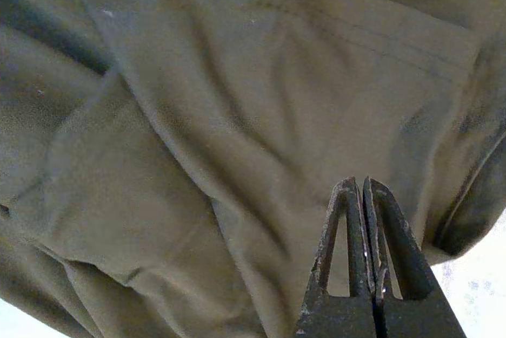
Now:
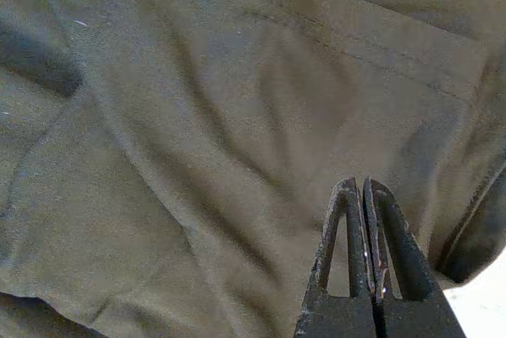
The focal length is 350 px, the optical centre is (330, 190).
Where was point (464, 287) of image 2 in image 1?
[458, 259]
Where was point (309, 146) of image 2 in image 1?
[317, 127]
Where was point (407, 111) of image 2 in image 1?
[408, 96]
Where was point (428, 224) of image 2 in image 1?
[426, 201]
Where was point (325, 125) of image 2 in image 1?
[332, 109]
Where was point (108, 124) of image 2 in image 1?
[133, 105]
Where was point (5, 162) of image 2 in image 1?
[39, 139]
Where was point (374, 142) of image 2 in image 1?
[377, 124]
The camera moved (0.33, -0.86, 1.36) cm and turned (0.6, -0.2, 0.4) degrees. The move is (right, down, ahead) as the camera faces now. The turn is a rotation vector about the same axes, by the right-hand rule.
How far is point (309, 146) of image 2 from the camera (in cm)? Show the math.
In image 1: (317, 127)
Lens distortion: small
Corrected for the turn = (317, 127) rotated by (-0.6, 0.2, -0.4) degrees = (318, 131)
Disparity in y = 131 - 146 = -15 px
Pixels from centre = 131 - 190 = -59 px
Depth = (focal length · move down - pixels from centre · move ahead) / disparity = (350 · (-0.86) - (-59) · 1.36) / (-15) = (-301 - (-80.24)) / (-15) = -220.76 / (-15) = 14.7 cm
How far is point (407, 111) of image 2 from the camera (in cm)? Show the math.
In image 1: (408, 96)
Lens distortion: small
Corrected for the turn = (408, 96) rotated by (-0.6, 0.2, -0.4) degrees = (408, 99)
Disparity in y = 99 - 111 = -12 px
Pixels from centre = 99 - 190 = -91 px
Depth = (focal length · move down - pixels from centre · move ahead) / disparity = (350 · (-0.86) - (-91) · 1.36) / (-12) = (-301 - (-123.76)) / (-12) = -177.24 / (-12) = 14.8 cm
